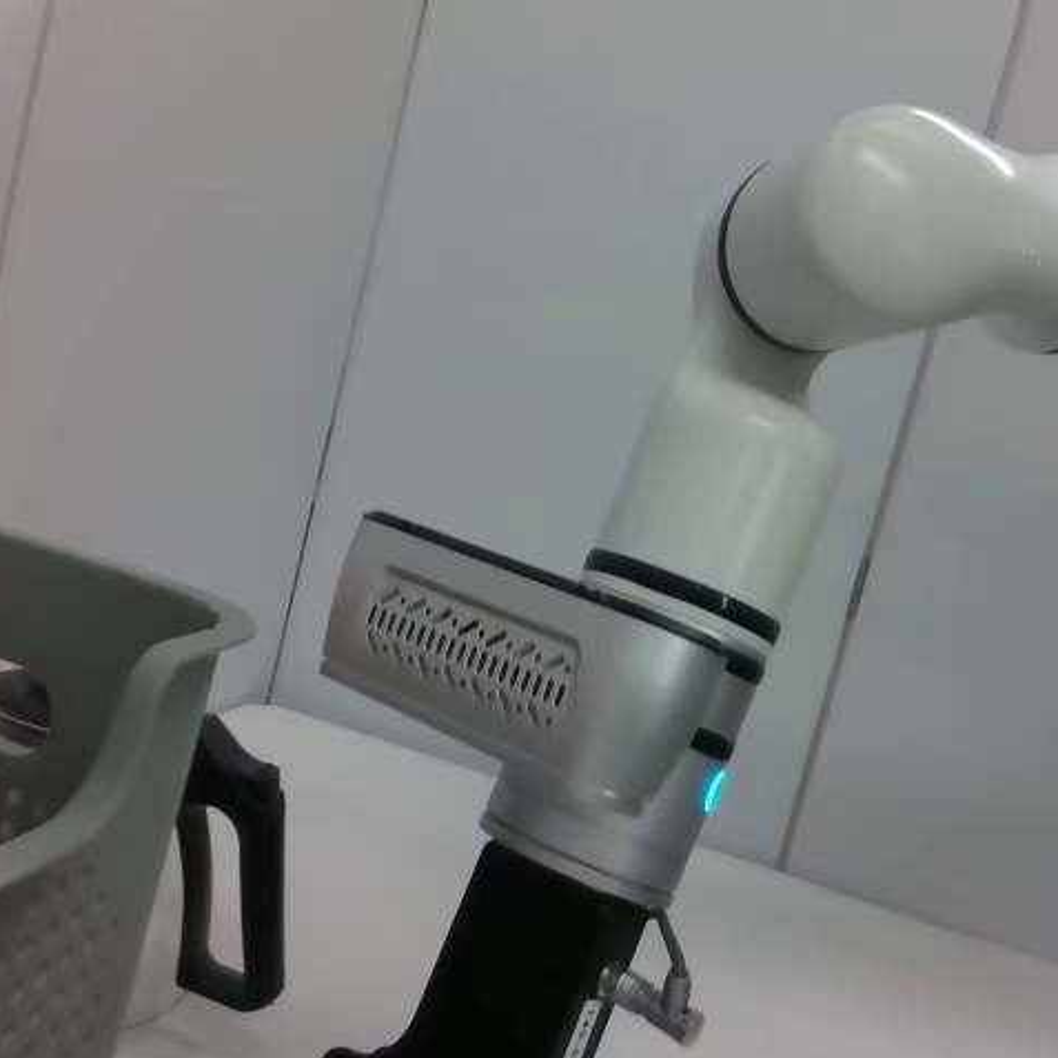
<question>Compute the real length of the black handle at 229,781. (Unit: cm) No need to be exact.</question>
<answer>Somewhere around 10 cm.</answer>
